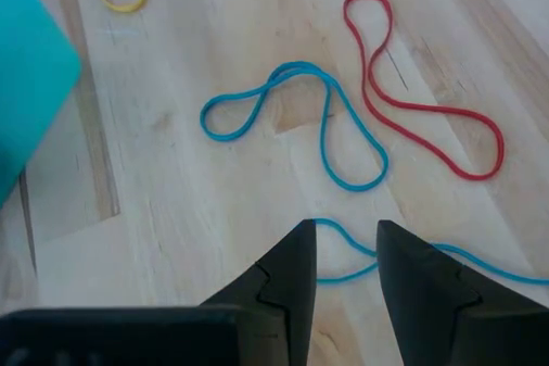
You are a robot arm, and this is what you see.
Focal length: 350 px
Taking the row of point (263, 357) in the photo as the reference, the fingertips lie above it.
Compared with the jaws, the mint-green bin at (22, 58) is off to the left.
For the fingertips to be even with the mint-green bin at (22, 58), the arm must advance 75 millimetres.
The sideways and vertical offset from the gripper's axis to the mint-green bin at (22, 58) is 149 millimetres left and 51 millimetres up.
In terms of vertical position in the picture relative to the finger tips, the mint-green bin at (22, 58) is further up.
